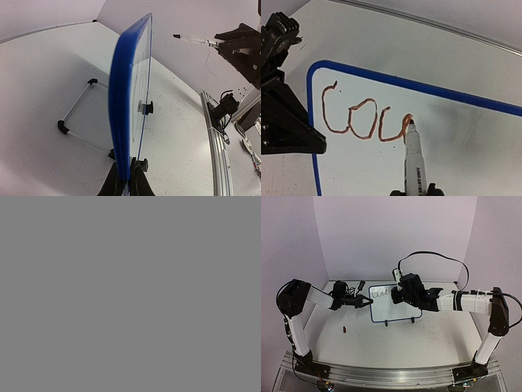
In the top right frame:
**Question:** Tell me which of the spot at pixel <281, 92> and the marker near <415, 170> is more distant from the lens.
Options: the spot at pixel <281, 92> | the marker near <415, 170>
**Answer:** the spot at pixel <281, 92>

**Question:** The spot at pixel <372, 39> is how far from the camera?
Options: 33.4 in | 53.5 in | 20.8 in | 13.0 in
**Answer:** 20.8 in

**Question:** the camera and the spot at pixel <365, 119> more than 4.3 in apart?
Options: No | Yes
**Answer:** Yes

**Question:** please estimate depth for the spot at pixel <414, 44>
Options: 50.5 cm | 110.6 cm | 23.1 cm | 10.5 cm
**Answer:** 50.5 cm

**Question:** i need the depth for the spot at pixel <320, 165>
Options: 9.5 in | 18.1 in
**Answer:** 9.5 in

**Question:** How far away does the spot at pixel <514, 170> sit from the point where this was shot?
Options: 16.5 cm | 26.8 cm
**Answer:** 16.5 cm

